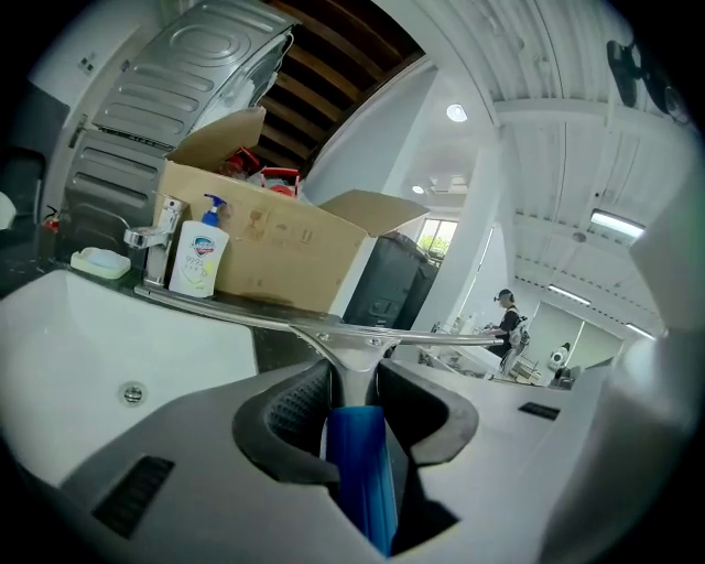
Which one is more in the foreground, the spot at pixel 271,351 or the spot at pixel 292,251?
the spot at pixel 271,351
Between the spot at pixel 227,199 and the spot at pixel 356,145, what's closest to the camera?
the spot at pixel 227,199
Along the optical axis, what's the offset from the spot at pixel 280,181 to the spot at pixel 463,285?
72.8 cm
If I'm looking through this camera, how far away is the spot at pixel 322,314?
52.0 cm
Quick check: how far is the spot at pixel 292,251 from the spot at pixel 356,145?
135.7 cm
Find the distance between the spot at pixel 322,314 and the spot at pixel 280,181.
43.2 cm
